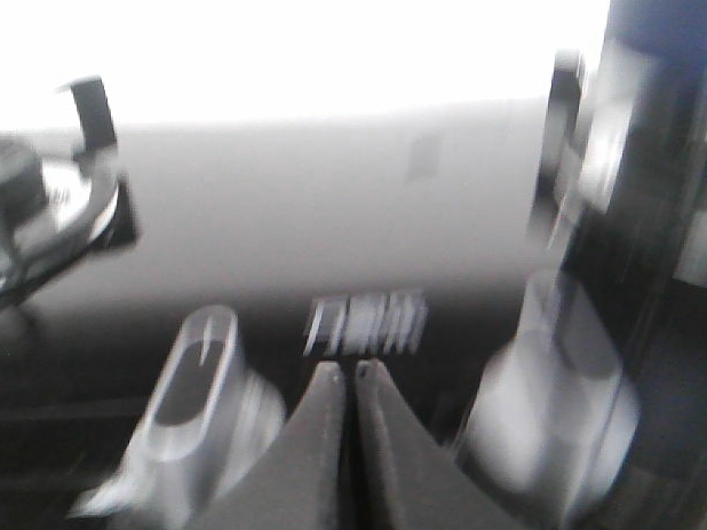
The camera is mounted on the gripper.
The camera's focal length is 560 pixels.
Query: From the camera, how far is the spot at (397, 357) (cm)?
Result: About 22.6 cm.
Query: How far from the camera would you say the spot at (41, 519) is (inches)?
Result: About 6.6 in.
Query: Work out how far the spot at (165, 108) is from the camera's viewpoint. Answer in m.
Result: About 0.543 m.
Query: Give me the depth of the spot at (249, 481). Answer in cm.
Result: About 7.3 cm.
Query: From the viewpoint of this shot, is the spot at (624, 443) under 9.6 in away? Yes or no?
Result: Yes.
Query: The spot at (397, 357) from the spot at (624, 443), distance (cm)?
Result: About 8.5 cm.
